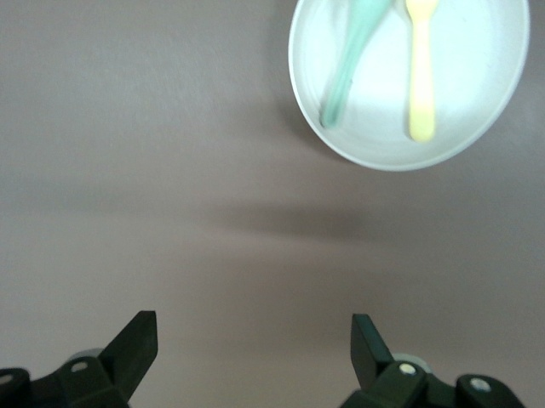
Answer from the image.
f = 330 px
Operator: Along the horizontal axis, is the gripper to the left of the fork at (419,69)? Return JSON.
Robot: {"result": true}
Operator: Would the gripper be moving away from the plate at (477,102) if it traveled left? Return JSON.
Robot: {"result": true}
